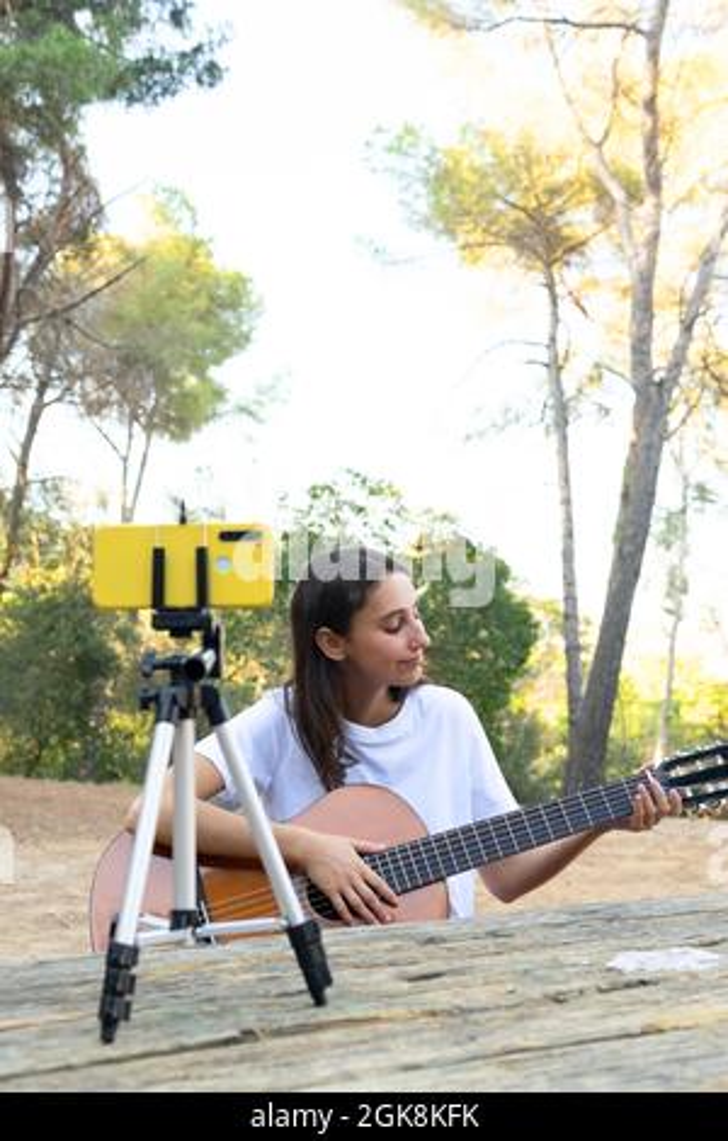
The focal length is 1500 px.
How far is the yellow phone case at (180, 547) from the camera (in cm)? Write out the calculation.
Edge pixels: (91, 567), (275, 564)
True size ≈ 16.8 cm
Size in pixels = √((275 − 91)² + (567 − 564)²) = 184 px
Distance = focal length × true size ÷ size in pixels = 1500 × 16.8 ÷ 184 = 137.0 cm
